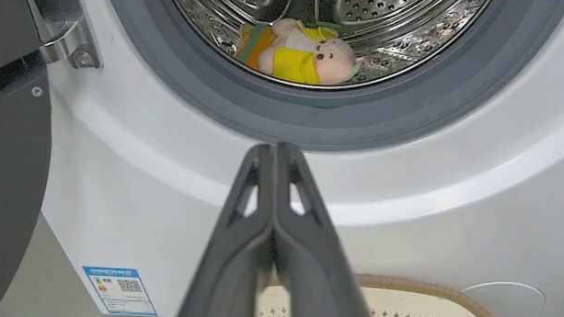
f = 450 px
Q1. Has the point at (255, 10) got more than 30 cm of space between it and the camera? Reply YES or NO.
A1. YES

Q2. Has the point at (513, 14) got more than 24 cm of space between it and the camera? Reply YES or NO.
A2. YES

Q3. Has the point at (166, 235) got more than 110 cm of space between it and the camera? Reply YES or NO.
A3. NO

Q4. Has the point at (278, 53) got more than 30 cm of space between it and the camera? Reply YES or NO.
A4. YES

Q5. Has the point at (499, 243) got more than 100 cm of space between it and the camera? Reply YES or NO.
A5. NO

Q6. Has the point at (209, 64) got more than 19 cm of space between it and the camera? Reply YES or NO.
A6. YES

